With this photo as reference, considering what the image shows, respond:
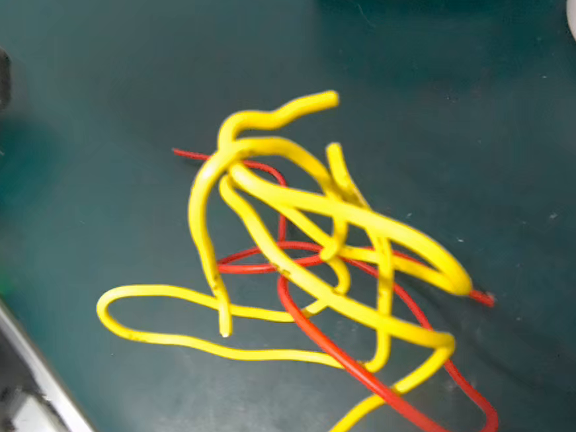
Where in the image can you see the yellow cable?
(309, 211)

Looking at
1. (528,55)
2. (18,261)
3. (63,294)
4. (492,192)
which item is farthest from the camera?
(18,261)

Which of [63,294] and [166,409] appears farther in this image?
[63,294]

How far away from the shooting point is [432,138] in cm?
25.3

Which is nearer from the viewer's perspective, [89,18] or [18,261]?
[18,261]

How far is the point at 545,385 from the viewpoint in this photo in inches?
7.79

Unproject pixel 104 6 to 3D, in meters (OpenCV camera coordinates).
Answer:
(-0.161, -0.168, 0.387)

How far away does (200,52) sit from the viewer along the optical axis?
1.081ft

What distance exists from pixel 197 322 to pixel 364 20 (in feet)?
0.65

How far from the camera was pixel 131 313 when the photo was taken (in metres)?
0.27

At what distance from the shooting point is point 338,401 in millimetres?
215

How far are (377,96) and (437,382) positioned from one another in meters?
0.15

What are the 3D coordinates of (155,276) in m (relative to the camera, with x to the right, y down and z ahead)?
(-0.084, 0.036, 0.272)

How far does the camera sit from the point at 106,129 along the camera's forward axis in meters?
0.33

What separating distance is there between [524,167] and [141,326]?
0.22 meters

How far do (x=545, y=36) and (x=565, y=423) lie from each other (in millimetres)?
174

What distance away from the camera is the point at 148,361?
25.2cm

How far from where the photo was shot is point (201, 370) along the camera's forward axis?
0.24m
